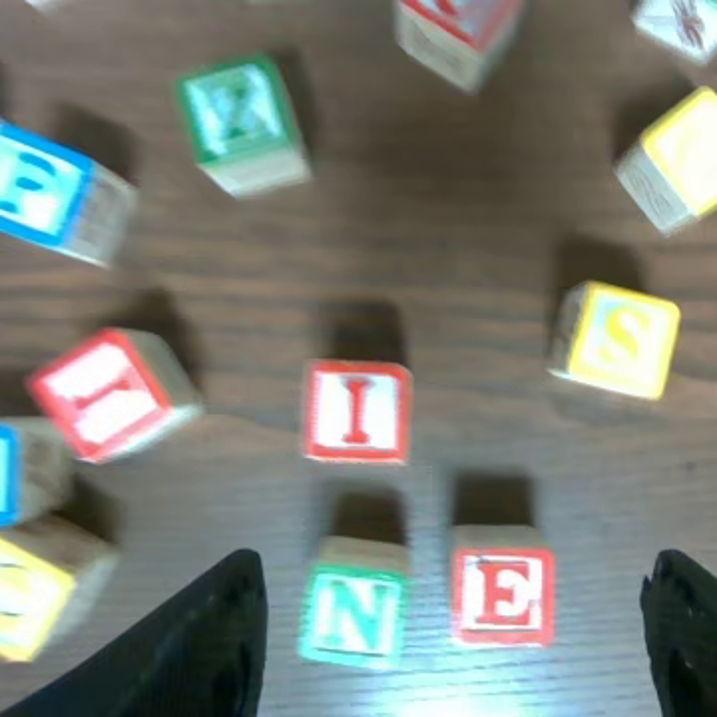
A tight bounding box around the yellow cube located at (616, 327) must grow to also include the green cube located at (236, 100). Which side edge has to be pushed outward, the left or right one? Left.
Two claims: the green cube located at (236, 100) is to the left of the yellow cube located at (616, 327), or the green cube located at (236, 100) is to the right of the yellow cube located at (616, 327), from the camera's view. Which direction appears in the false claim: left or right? Right.
